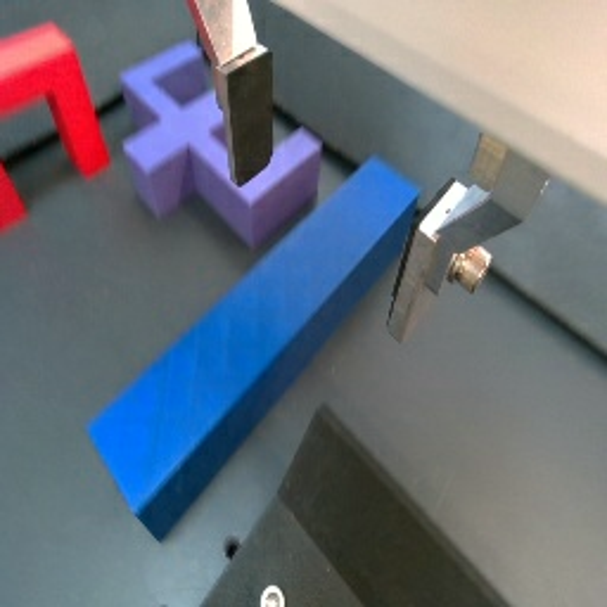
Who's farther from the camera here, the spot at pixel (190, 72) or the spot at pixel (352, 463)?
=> The spot at pixel (190, 72) is the more distant one.
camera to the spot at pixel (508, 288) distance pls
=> Depth: 24.6 cm.
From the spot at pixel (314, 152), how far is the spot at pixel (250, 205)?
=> Just about 5.8 cm.
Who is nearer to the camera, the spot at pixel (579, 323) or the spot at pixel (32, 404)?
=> I'd say the spot at pixel (32, 404).
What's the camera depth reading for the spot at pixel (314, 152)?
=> About 25.6 cm from the camera.
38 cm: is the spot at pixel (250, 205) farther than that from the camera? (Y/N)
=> N
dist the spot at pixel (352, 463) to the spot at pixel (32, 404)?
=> It's about 16.7 cm.
